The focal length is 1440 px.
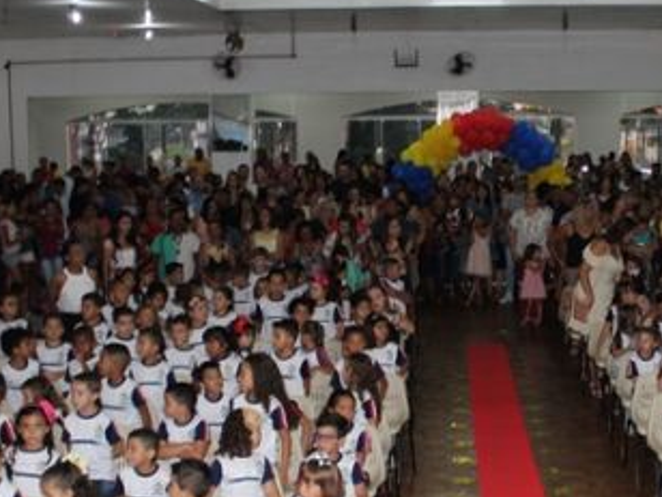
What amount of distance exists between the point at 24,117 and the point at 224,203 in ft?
24.8

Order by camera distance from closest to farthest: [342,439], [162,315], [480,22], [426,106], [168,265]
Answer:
[342,439] < [162,315] < [168,265] < [480,22] < [426,106]

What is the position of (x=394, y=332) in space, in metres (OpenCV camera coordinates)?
(0.42, 0.56, 9.59)

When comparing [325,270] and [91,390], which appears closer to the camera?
[91,390]

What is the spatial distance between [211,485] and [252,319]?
4021 mm

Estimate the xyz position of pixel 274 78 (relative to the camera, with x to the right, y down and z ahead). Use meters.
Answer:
(-0.81, -2.42, 20.81)

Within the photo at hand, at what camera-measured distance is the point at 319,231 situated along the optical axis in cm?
1278

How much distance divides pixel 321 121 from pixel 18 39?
5.77 meters

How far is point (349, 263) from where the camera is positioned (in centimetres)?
1202

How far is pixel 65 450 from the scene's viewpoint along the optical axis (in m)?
7.34

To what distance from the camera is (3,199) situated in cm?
1474

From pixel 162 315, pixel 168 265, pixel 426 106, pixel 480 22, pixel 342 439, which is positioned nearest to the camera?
pixel 342 439

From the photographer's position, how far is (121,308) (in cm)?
955

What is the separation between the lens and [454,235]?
1650 centimetres

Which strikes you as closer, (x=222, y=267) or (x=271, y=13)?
(x=222, y=267)

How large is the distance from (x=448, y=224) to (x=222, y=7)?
11.6 feet

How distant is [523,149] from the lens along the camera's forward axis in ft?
56.7

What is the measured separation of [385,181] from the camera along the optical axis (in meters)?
17.3

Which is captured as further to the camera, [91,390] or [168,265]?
[168,265]

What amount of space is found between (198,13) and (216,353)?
8.86 metres

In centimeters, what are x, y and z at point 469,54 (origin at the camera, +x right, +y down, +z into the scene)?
(197, -274, 2049)

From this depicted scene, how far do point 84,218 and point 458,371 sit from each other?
3.83 m

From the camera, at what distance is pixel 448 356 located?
13.3 m
